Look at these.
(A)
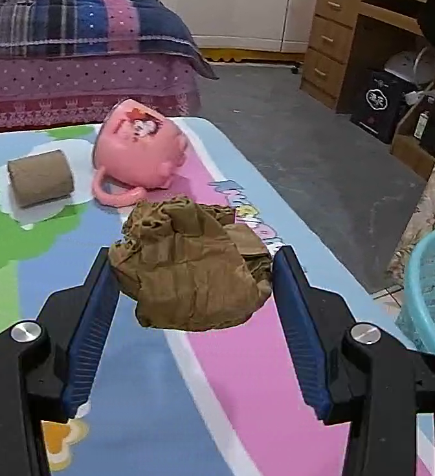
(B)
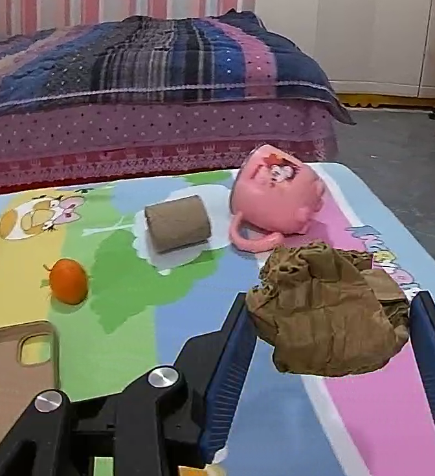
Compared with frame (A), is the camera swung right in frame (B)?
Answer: no
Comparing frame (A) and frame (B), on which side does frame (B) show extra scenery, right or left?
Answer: left
